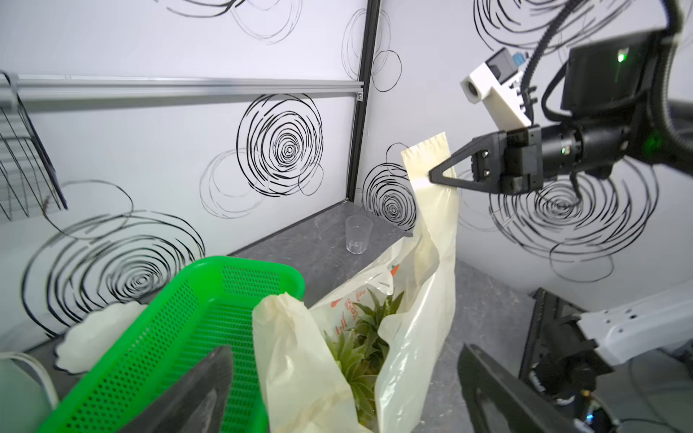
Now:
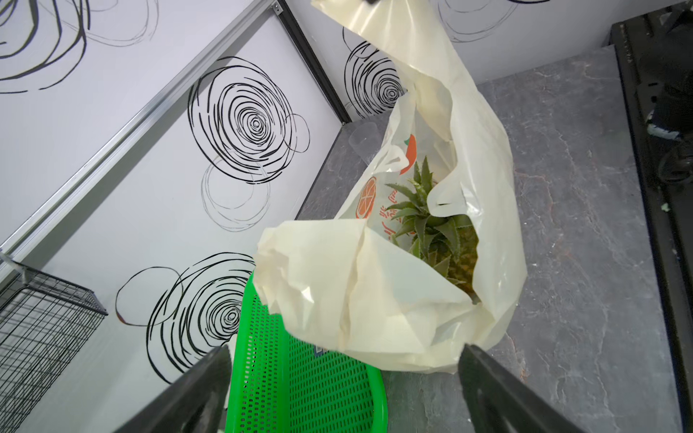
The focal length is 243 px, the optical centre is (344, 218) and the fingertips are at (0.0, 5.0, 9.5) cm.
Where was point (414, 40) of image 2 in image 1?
[440, 221]
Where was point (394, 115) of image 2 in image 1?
[397, 247]
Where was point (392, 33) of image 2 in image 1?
[433, 210]
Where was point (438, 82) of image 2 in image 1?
[437, 252]
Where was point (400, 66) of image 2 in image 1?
[422, 224]
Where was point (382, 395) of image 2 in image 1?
out of view
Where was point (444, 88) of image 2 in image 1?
[438, 258]
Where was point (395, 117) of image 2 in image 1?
[397, 249]
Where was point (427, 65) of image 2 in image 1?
[438, 239]
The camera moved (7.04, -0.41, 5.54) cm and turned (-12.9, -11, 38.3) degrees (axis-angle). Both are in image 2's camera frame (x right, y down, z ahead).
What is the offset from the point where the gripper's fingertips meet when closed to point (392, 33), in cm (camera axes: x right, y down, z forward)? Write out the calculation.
Match in image 1: (433, 210)
Lens distortion: small
With the camera's turn undone = (433, 210) rotated by (12.9, 11, -38.3) degrees = (447, 75)
Disparity in x = 447 - 392 = 55 px
Pixels from centre = 447 - 344 = 103 px
Depth = (focal length · move right - pixels from centre · move ahead) / disparity = (243 · 7.04 - 103 · 5.54) / 55 = (1710.72 - 570.62) / 55 = 1140.1 / 55 = 20.7 cm
Right of the camera ≈ 4.2 cm
Down from the camera ≈ -14.9 cm
Offset = (right, down, depth) - fingertips = (4.2, -14.9, 20.7) - (0.0, 5.0, 9.5) = (4.2, -19.9, 11.2) cm
Between the fingers? no
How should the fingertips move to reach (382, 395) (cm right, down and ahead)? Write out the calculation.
Match in image 1: out of view, so can't triangulate
Depth by eye ≈ 28.7 cm
Right of the camera ≈ 4.6 cm
Down from the camera ≈ 19.6 cm
Offset = (right, down, depth) - fingertips = (4.6, 19.6, 28.7) - (0.0, 5.0, 9.5) = (4.6, 14.6, 19.2) cm
Between the fingers? no
